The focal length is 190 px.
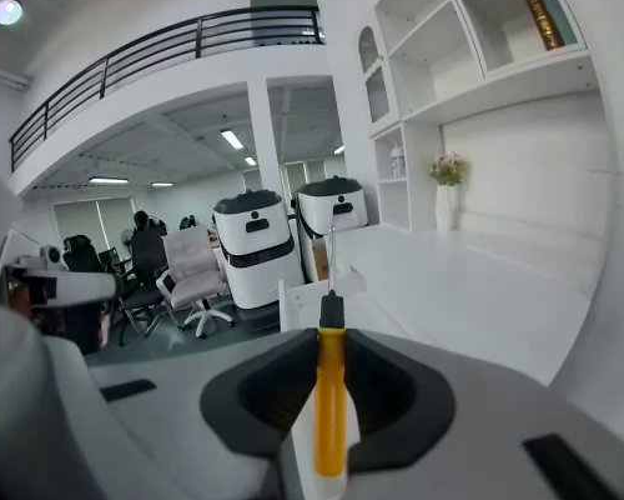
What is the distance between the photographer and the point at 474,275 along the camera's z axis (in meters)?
0.392

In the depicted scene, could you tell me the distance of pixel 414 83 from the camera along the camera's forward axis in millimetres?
593

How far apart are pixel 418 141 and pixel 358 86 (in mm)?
1071

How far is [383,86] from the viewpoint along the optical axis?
0.660 m

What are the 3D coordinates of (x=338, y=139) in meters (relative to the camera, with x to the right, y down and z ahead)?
(0.626, -2.725, 4.157)

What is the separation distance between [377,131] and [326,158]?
3.810 meters

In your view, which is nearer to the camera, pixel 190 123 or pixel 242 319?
pixel 242 319

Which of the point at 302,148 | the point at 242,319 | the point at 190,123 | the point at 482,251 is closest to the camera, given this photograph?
the point at 482,251

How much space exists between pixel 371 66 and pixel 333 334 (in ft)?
3.750

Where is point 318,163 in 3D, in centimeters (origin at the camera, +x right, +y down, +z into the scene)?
(14.3, -209.4, 426.6)

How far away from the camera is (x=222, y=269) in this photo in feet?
5.157

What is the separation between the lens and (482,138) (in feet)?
1.637

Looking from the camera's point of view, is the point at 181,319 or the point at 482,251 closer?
the point at 482,251

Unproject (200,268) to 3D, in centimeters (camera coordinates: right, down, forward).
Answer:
(-109.5, 18.6, 173.2)

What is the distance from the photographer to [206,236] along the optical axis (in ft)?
5.781

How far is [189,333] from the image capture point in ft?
5.186

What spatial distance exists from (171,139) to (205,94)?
1.680 meters

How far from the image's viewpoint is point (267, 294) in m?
1.449

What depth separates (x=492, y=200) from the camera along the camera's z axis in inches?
21.36

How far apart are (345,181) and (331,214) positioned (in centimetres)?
28.3

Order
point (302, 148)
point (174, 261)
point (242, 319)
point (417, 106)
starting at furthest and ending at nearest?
point (302, 148) > point (174, 261) > point (242, 319) > point (417, 106)

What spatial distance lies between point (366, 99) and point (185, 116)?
10.008ft

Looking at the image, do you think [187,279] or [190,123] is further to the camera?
[190,123]
